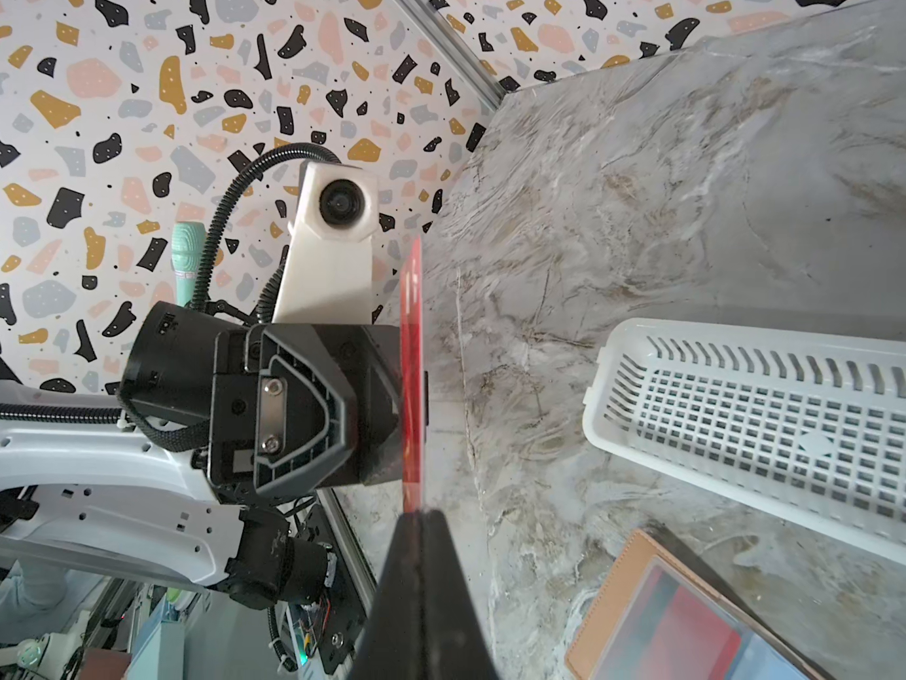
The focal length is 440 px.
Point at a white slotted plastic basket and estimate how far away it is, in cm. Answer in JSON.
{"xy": [838, 432], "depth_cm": 27.2}
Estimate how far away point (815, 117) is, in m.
0.382
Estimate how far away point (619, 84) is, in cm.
60.6
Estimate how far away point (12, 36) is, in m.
0.581
